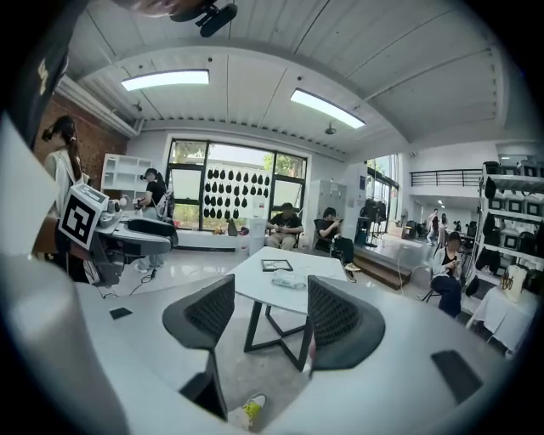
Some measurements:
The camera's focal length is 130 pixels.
Can you tell how far the pack at 289,281 is from the camera? (Unit: feet) Answer: 2.1
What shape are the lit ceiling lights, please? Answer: The lit ceiling lights are long and rectangular.
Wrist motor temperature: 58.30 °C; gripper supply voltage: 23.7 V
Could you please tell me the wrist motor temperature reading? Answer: The wrist motor temperature reading is 58.30 °C.
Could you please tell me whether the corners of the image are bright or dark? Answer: The corners of the image are dark, as the view fades to black around its rounded edge.
Estimate the distance from the camera to the spot at pixel 264,163. (Unit: feet) Answer: 10.5
the depth at the spot at pixel 304,117? (Unit: feet) Answer: 6.9
Which is closer to where the photo was taken from, the spot at pixel 269,254 or the spot at pixel 176,156? Answer: spot at pixel 269,254
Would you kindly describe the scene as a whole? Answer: This is a wide, fisheye-style view of a bright indoor workspace with a white table and dark chairs in the middle. Several people are sitting or standing around the room, and many dark items hang in rows near the large windows. Shelves holding more items stand on the right, and there is a brick wall on the left.
